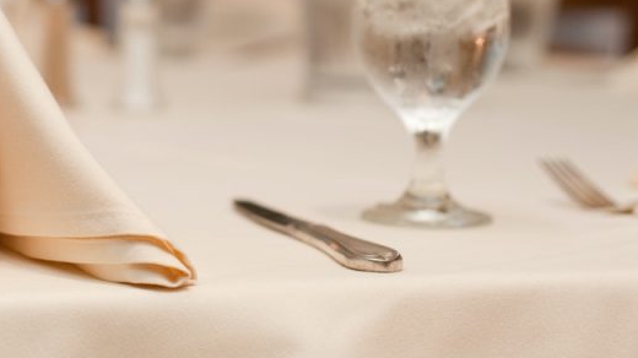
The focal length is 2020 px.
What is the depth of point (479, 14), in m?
1.05
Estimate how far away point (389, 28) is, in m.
1.05
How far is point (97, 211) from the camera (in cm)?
92.6
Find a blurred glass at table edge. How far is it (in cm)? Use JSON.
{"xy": [430, 43], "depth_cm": 104.4}
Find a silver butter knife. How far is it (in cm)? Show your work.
Pixel: (326, 240)
Edge pixels: (234, 202), (400, 269)
Apparent size = sqrt((400 - 234)^2 + (269 - 202)^2) = 179 px
Physical size: about 8.5 cm
Distance = focal length * physical size / apparent size = 2020 * 8.5 / 179 = 95.9 cm
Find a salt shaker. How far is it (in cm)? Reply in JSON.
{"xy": [139, 47], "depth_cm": 156.0}
